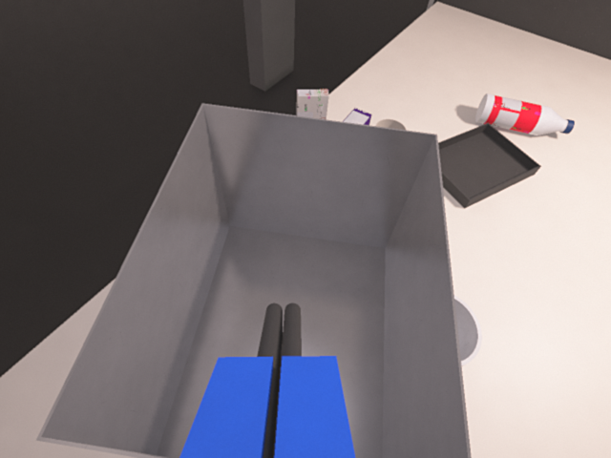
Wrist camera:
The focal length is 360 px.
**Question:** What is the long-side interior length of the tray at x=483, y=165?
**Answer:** 19.1 centimeters

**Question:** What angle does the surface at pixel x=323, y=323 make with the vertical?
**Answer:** 90 degrees

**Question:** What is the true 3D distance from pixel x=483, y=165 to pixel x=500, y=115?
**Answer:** 13.2 centimeters

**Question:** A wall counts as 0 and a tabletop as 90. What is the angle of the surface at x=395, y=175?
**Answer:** 0 degrees

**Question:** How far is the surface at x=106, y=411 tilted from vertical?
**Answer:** 0 degrees

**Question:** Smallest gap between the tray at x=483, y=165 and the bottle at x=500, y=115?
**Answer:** 0.8 centimeters

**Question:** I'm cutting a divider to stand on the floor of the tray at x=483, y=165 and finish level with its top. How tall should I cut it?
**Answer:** 2.2 centimeters

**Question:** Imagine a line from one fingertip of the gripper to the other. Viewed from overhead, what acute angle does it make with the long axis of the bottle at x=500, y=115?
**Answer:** 18 degrees

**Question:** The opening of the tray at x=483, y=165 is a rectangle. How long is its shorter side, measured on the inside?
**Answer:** 14.1 centimeters

